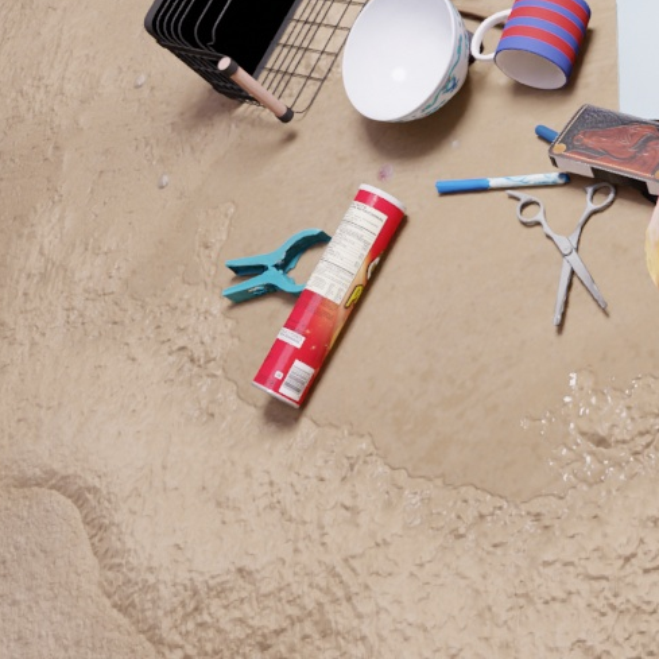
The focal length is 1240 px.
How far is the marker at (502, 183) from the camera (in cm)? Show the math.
Opposite edges: (435, 188), (569, 178)
Actual size parallel to the image plane ≈ 12.6 cm
Size in pixels = √((569 - 435)² + (188 - 178)²) = 134 px
Distance = focal length · actual size / size in pixels = 1240 · 12.6 / 134 = 116.6 cm
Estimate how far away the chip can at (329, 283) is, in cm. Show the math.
Opposite edges: (387, 192), (274, 399)
Actual size parallel to the image plane ≈ 22.3 cm
Size in pixels = √((387 - 274)² + (399 - 192)²) = 236 px
Distance = focal length · actual size / size in pixels = 1240 · 22.3 / 236 = 117.2 cm
